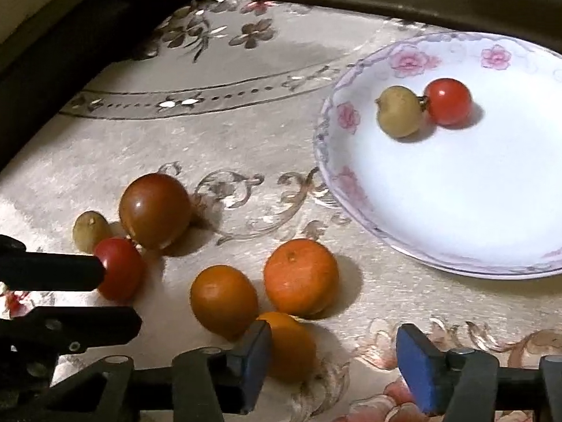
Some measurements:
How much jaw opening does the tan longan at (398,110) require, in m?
0.025 metres.
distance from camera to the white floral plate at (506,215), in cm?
20.7 centimetres.
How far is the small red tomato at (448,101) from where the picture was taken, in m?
0.231 metres.
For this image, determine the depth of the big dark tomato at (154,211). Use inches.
8.2 inches.
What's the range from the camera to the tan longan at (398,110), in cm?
23.1 centimetres.
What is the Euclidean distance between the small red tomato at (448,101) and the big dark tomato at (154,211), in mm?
172 millimetres.
